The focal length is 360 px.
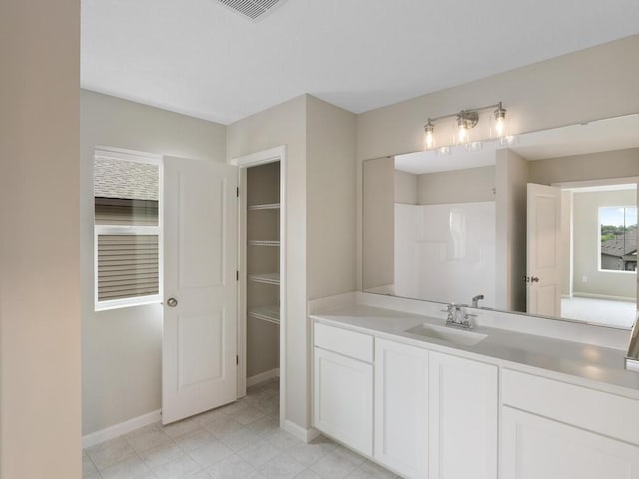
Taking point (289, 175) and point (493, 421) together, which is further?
point (289, 175)

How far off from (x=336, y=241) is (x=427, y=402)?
4.24 ft

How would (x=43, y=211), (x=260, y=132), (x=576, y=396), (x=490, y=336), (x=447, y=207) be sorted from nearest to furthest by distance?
(x=43, y=211)
(x=576, y=396)
(x=490, y=336)
(x=447, y=207)
(x=260, y=132)

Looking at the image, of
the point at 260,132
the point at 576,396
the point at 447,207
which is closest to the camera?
the point at 576,396

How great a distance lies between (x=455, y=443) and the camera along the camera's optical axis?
1.84 m

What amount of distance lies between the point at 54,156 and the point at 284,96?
6.35 feet

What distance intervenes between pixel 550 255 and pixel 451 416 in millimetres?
1083

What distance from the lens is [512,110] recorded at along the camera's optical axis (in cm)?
215

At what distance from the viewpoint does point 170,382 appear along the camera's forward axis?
2742 mm

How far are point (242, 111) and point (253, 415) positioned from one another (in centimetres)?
249

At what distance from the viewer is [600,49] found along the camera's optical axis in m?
1.86

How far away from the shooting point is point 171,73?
7.36 ft

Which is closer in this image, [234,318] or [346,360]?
[346,360]

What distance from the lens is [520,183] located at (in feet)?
7.02

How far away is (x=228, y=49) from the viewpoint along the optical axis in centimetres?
194

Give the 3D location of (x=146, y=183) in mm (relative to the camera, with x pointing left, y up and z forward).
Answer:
(1397, 455, 2883)

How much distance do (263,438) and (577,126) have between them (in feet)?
9.24

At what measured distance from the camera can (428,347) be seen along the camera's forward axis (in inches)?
76.5

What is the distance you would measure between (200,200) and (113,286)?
36.2 inches

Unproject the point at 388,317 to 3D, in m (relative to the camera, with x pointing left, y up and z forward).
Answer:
(-0.48, -0.55, 2.49)

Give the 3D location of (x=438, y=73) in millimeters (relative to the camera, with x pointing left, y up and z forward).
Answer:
(-741, 1032, 2219)

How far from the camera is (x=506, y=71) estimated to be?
7.10ft

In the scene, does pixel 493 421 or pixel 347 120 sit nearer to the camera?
pixel 493 421
